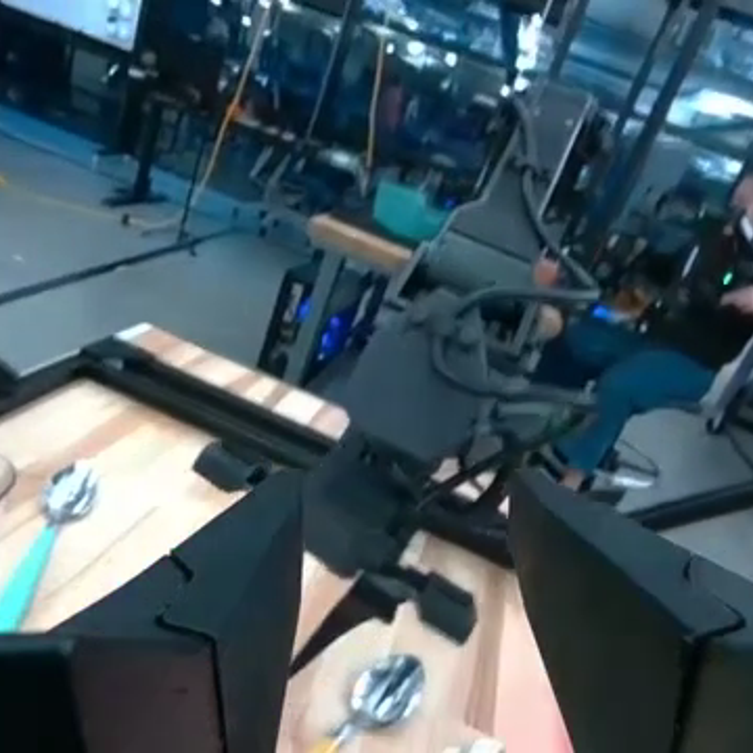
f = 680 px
To swap the teal handle at x=11, y=607 and the silver spoon at x=383, y=701, which way should someone at the camera slide the silver spoon at x=383, y=701, left or right?
left
If I nudge the teal handle at x=11, y=607 horizontally to decrease its separation from the gripper, does it move right or left?
right
